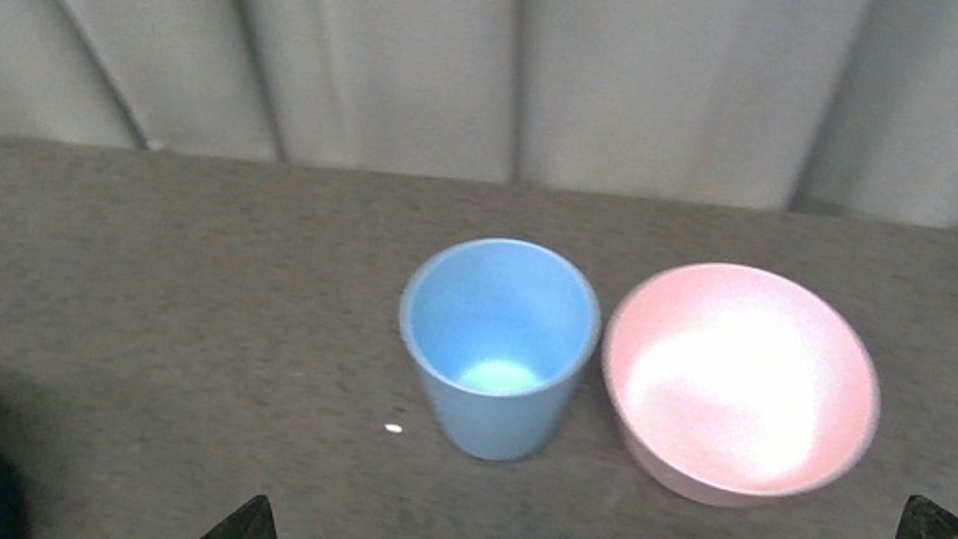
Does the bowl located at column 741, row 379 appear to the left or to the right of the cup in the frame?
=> right
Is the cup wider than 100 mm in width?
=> No
